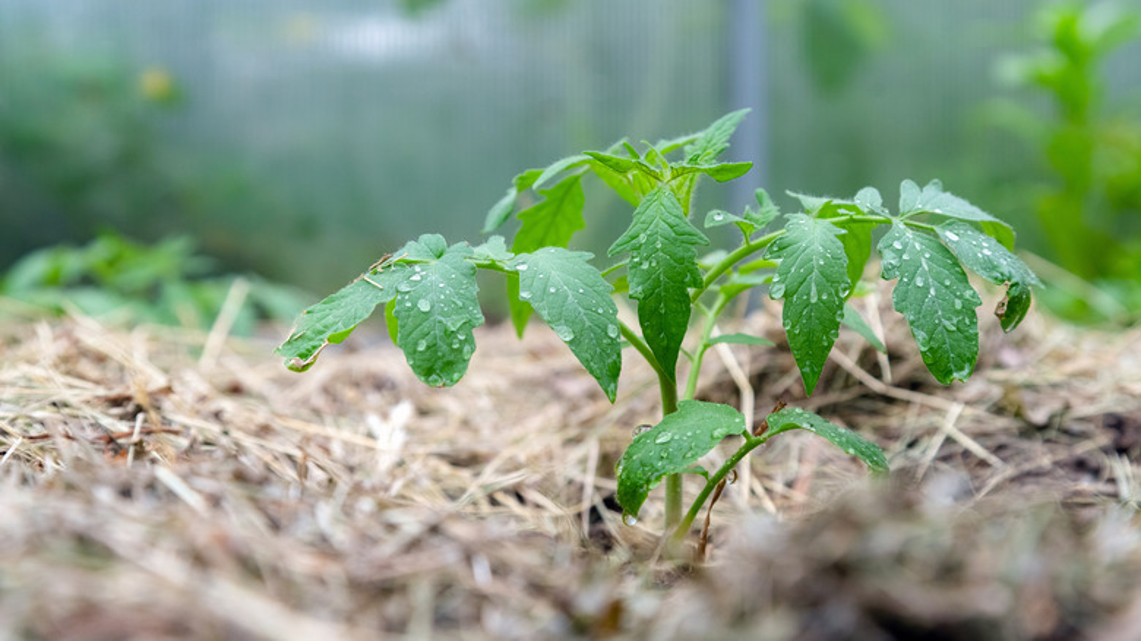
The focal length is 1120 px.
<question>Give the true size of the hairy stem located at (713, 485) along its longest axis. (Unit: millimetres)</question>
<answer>41 mm</answer>
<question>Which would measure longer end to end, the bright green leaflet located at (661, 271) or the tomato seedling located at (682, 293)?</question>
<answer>the tomato seedling</answer>
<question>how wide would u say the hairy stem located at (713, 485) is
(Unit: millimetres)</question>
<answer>3 mm</answer>
